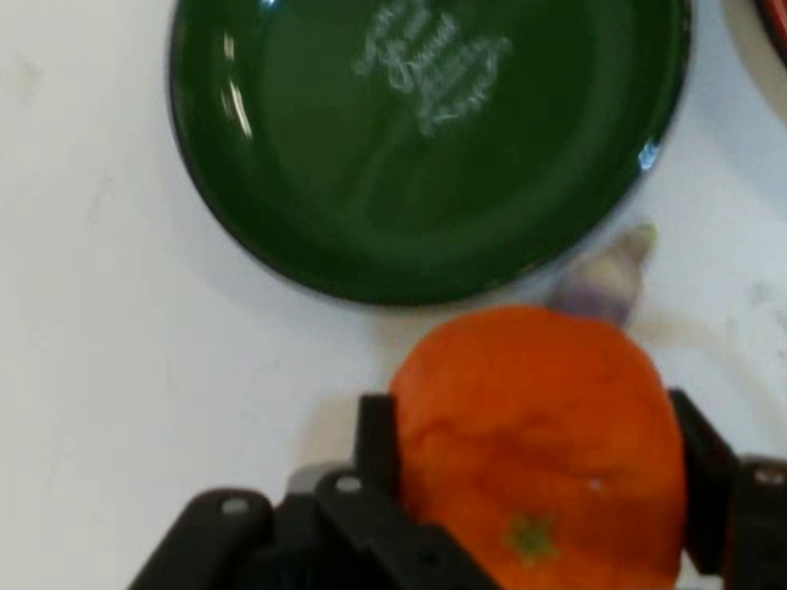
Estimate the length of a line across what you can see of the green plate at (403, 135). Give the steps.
Actual size ≈ 21.9 cm
Edge pixels: (172, 97), (676, 97)
Size in pixels = 676 - 172 = 504 px
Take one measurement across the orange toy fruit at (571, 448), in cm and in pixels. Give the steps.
Actual size ≈ 4.5 cm
Edge pixels: (400, 451), (682, 447)
Size in pixels = √((682 - 400)² + (451 - 447)²) = 282 px
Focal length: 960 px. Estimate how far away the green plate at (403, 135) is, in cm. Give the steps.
Distance from the camera = focal length × actual size / size in pixels = 960 × 21.9 / 504 = 41.7 cm
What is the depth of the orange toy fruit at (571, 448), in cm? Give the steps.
Distance from the camera = focal length × actual size / size in pixels = 960 × 4.5 / 282 = 15.3 cm
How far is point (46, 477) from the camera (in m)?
0.491
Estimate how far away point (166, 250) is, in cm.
47.2
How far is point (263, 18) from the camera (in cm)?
45.1
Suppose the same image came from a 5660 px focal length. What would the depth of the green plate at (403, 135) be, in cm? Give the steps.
Distance from the camera = focal length × actual size / size in pixels = 5660 × 21.9 / 504 = 245.9 cm
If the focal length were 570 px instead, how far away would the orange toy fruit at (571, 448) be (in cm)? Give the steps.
Distance from the camera = focal length × actual size / size in pixels = 570 × 4.5 / 282 = 9.1 cm
